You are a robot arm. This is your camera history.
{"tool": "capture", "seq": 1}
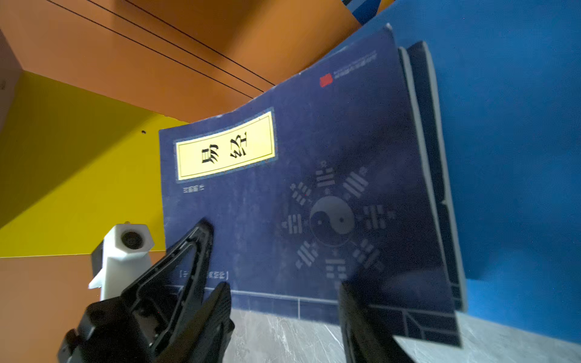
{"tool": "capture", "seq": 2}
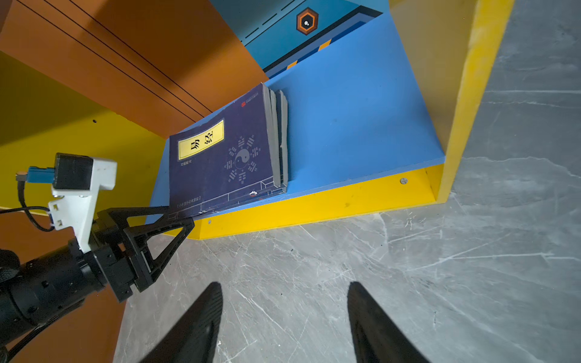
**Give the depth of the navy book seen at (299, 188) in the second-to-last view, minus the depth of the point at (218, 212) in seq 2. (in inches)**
-6.4 inches

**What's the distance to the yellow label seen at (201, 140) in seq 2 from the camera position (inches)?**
12.0 inches

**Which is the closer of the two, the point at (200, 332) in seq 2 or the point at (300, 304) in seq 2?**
the point at (200, 332) in seq 2

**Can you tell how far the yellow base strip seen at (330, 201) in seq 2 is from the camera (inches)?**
14.0 inches

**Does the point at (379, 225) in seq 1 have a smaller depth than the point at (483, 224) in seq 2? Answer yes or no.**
yes

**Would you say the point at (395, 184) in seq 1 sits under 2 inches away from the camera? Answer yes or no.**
no

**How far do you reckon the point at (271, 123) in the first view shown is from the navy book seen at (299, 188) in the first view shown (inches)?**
1.8 inches

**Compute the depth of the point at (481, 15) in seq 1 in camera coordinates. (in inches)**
4.5 inches

